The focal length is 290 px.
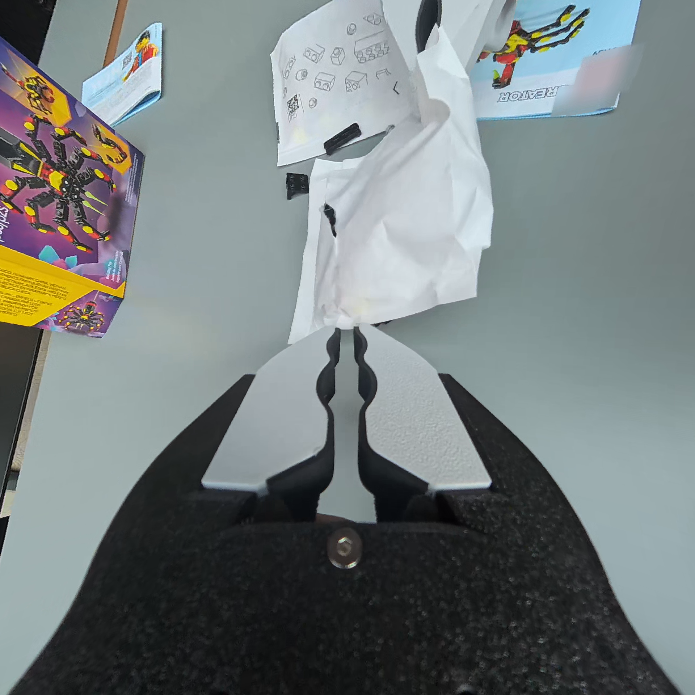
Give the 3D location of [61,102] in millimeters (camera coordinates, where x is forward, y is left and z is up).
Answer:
(232, 228, 195)

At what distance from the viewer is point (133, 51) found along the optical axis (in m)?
0.336

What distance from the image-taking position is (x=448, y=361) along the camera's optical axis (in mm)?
167

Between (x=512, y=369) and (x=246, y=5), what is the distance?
42.6 centimetres

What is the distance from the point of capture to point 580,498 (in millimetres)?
136

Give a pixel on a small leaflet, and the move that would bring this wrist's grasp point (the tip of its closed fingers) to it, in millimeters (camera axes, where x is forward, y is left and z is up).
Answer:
(124, 75), offset (191, 256, 303)

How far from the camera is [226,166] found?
0.257m

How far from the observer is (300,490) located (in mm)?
70

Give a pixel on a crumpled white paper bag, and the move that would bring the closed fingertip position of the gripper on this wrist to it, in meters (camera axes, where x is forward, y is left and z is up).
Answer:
[395,225], offset (-0.021, -0.020, 0.042)

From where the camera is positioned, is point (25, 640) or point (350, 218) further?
point (25, 640)

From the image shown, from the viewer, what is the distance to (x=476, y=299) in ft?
0.552

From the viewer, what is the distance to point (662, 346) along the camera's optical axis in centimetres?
13.7

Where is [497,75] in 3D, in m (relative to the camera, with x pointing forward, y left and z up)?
(0.191, -0.098, 0.178)

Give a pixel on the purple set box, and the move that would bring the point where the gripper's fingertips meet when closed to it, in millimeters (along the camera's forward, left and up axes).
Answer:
(64, 210), offset (85, 221, 97)

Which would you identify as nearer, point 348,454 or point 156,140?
point 348,454

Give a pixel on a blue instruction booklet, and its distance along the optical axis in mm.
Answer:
(545, 64), 182 mm

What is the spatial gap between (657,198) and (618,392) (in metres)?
0.103

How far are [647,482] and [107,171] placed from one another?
431mm

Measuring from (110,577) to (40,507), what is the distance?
12.35 inches

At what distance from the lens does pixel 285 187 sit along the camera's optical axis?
0.231 meters

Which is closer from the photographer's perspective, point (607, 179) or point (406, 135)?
point (406, 135)
